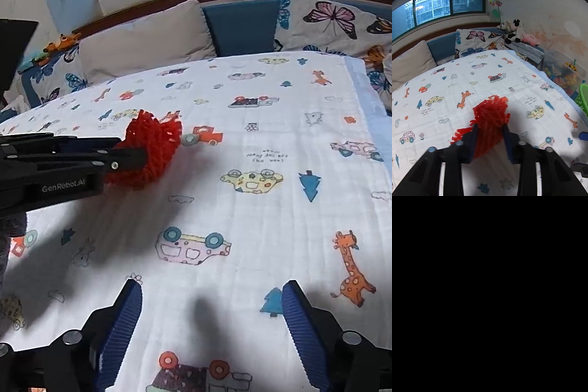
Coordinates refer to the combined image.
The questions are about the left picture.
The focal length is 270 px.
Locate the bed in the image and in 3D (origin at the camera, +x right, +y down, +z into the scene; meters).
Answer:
(295, 206), at (0.070, 0.007, 0.179)

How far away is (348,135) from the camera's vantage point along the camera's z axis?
0.715ft

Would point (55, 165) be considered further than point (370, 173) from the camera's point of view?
No

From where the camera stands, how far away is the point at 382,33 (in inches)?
27.34

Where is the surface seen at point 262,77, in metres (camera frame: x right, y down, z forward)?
(0.090, -0.168, 0.342)

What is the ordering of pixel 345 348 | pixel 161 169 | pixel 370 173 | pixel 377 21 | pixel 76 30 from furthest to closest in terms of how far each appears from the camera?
pixel 76 30 > pixel 377 21 > pixel 161 169 > pixel 370 173 > pixel 345 348

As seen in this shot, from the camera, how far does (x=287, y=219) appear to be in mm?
172

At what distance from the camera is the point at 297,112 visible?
0.852ft

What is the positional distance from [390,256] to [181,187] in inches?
6.53

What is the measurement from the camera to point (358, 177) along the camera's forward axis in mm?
181

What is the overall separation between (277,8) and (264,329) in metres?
1.154

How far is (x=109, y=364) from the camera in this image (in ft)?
0.228

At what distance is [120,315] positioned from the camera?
88 millimetres

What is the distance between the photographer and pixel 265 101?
291mm

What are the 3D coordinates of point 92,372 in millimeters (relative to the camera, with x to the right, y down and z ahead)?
(-31, 51, 61)

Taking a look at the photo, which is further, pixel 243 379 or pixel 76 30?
pixel 76 30

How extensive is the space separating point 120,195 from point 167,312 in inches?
4.77

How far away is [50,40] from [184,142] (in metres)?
1.592
